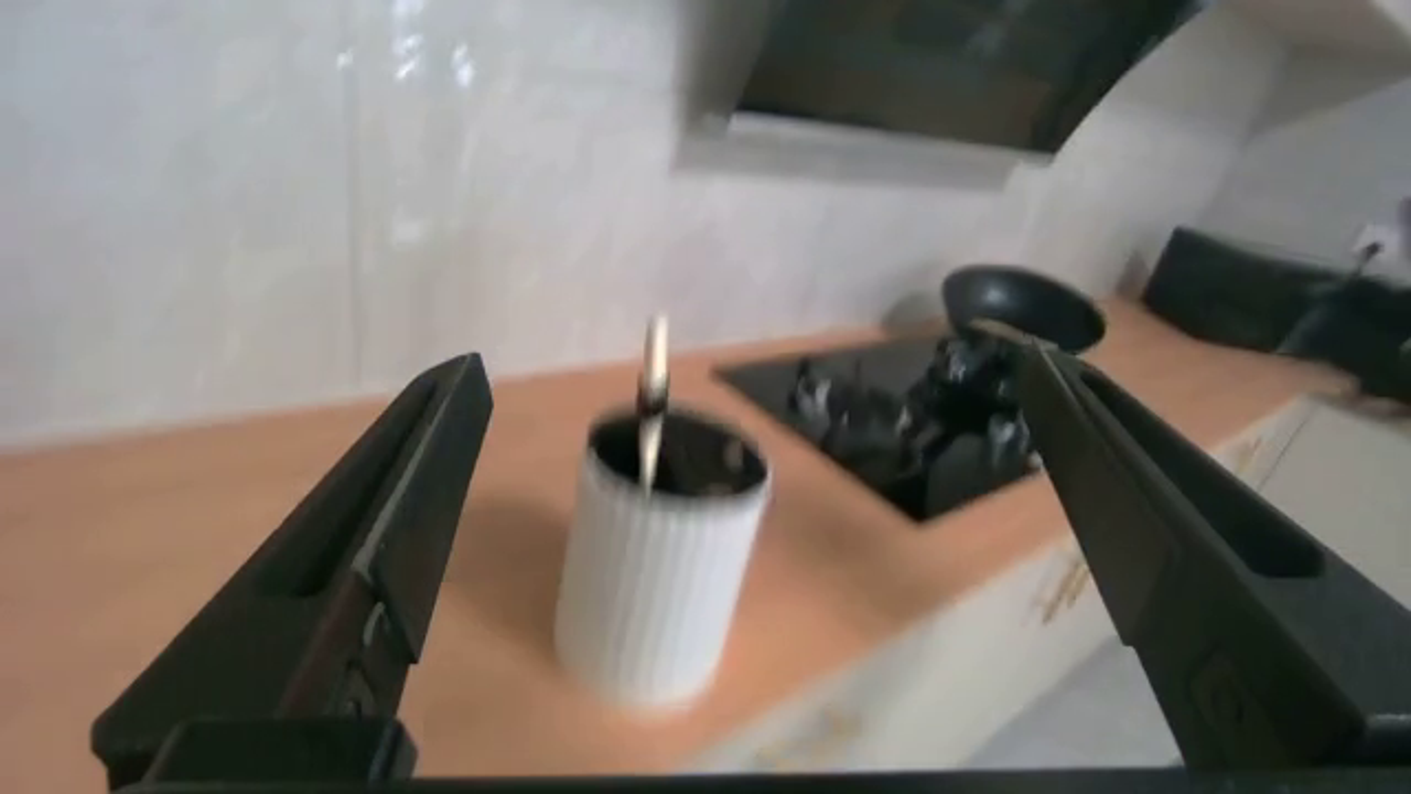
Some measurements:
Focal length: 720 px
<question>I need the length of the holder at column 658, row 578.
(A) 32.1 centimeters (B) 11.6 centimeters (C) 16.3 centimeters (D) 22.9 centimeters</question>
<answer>(D)</answer>
